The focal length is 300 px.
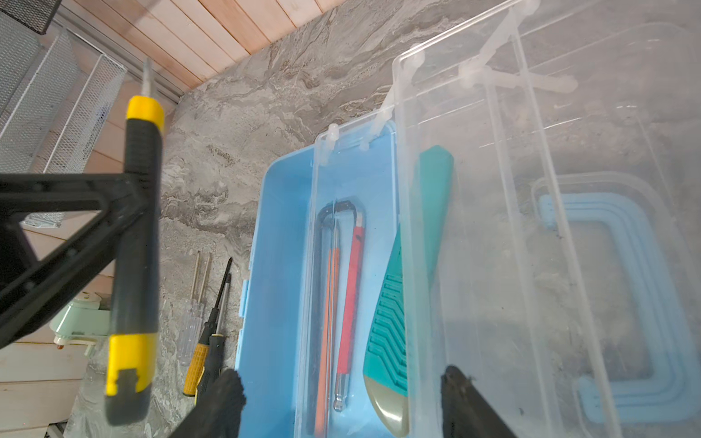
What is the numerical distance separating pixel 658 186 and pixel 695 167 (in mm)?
20

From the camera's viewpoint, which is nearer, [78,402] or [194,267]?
[194,267]

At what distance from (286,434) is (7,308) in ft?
0.802

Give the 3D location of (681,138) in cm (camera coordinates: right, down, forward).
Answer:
(21.2, -4.9, 20.5)

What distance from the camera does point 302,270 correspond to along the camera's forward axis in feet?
1.104

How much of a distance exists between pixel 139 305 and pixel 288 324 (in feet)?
0.663

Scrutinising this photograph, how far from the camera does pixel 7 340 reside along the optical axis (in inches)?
3.99

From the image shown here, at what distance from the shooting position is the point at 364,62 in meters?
0.397

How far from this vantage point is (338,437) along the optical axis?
0.853 ft

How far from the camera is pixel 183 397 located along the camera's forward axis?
0.386m

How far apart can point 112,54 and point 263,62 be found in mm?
391

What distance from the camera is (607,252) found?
8.13 inches

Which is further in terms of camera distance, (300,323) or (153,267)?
(300,323)

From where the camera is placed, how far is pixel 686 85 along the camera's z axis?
0.694 feet

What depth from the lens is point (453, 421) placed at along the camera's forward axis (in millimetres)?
87

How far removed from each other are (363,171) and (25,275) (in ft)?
0.846

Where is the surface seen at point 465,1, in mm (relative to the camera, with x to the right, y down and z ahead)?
(126, -226, 337)

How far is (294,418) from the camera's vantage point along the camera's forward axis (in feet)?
0.938

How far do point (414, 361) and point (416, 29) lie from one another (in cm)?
35.9

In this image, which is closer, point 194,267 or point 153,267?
point 153,267

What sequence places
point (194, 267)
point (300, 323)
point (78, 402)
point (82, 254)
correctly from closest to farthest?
point (82, 254) → point (300, 323) → point (194, 267) → point (78, 402)

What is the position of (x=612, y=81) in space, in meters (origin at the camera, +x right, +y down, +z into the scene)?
(0.196, -0.098, 0.236)

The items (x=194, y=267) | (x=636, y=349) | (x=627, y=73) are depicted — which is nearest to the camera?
(x=636, y=349)
